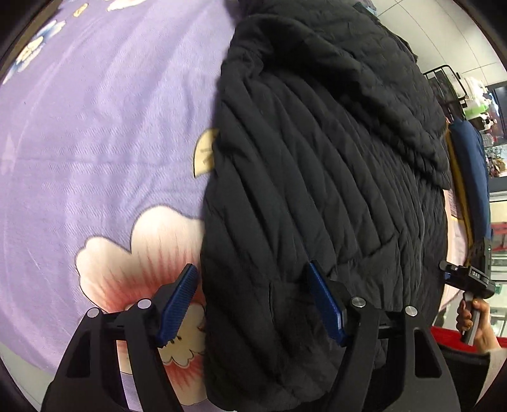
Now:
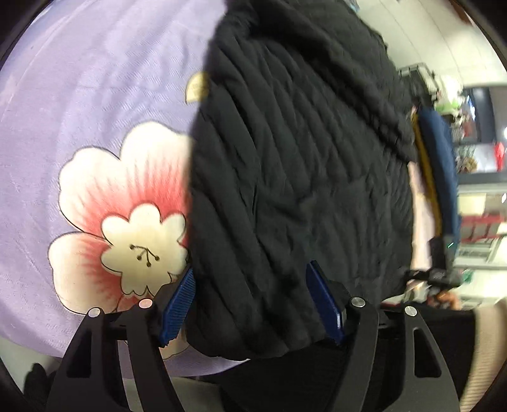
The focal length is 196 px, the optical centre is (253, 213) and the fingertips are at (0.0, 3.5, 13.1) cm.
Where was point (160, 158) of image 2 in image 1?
[173, 247]
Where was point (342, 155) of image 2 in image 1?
[375, 216]
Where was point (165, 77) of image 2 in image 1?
[167, 144]
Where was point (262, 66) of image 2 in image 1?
[280, 116]
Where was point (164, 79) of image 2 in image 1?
[167, 147]
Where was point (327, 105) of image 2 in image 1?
[361, 154]
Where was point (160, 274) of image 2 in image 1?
[183, 350]
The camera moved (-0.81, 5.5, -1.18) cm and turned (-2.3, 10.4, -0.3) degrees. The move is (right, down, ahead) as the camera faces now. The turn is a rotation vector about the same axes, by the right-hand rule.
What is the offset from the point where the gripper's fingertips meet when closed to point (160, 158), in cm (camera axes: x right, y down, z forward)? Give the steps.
Match in image 1: (173, 247)
Lens distortion: too large to triangulate
Depth by eye ≈ 11.4 cm
Right of the camera ≈ -6.1 cm
Down from the camera ≈ -3.6 cm
From the fingertips = (right, down, depth) - fingertips = (-6.1, -3.6, 11.4) - (0.0, 3.5, 13.1) = (-6.1, -7.1, -1.7) cm
Between the fingers? no
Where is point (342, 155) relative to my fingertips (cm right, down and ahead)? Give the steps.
Match in image 1: (375, 216)
Lens distortion: too large to triangulate
Depth by eye ≈ 16.6 cm
Right of the camera ≈ 8.5 cm
Down from the camera ≈ -5.5 cm
From the fingertips = (right, down, depth) - fingertips = (8.5, -5.5, 16.6) - (0.0, 3.5, 13.1) = (8.5, -9.0, 3.5) cm
Between the fingers? no
